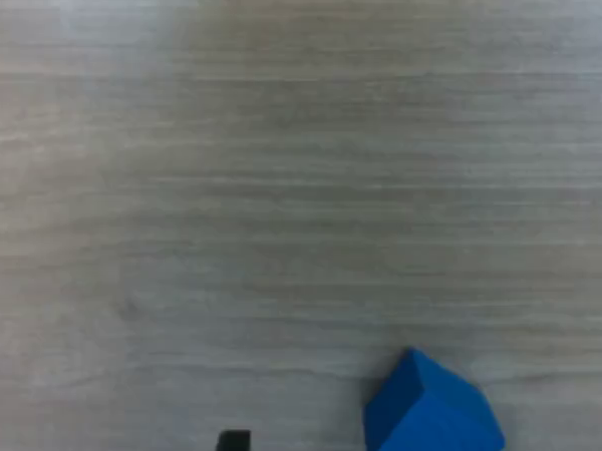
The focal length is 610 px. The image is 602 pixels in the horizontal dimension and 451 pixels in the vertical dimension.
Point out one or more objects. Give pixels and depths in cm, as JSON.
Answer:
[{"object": "dark blue cube", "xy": [431, 418], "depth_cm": 15.2}]

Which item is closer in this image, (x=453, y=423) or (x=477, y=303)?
(x=453, y=423)

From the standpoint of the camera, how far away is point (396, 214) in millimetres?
168

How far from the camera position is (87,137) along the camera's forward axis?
168 millimetres

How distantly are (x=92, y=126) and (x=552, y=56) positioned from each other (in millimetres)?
121

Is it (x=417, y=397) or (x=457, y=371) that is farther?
(x=457, y=371)

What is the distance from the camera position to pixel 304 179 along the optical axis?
0.167 m

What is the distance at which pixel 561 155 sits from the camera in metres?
0.163

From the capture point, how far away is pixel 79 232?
0.571ft

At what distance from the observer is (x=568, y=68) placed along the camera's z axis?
158mm

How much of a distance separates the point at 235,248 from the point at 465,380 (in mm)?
76

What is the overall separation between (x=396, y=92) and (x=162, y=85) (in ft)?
0.204

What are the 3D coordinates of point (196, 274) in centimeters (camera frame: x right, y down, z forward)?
(-3.0, 1.4, 17.5)

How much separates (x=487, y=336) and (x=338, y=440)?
54 mm

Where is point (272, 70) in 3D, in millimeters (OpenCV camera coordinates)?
(-8, -41, 162)

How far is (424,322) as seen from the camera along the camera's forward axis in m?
0.174

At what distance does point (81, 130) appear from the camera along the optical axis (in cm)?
16.8
